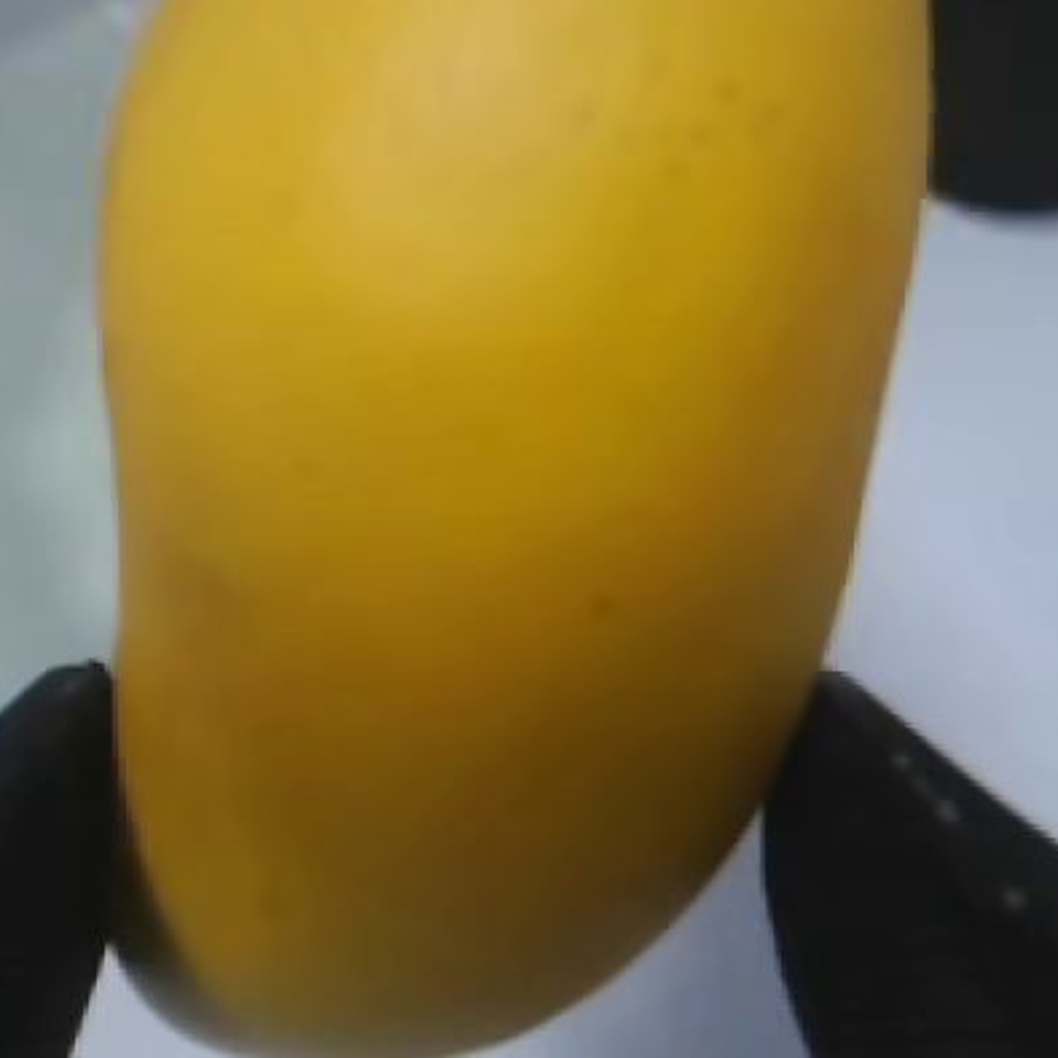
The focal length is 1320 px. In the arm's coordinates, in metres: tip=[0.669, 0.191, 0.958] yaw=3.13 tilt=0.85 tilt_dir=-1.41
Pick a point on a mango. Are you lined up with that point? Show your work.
Mango: pixel (492, 350)
Spot straight below the gripper: (441, 799)
Error right in the picture ≈ 0.013 m
Error up in the picture ≈ 0.015 m
Picture right, in the arm's axes = (cos(yaw), sin(yaw)) = (cos(3.13), sin(3.13)) = (-1.000, 0.012)
Picture up, in the arm's axes = (-sin(yaw), cos(yaw)) = (-0.012, -1.000)
Move = error right × picture right + error up × picture up = 0.013 × (-1.000, 0.012) + 0.015 × (-0.012, -1.000) = (-0.013, -0.015) m
Goal = tip + move = (0.669, 0.191) + (-0.013, -0.015) = (0.656, 0.176) m
Length of the move = √((-0.013)² + (-0.015)²) = 0.01985 m
Lined up (within 0.02 m)? 0.01985 < 0.02, so yes
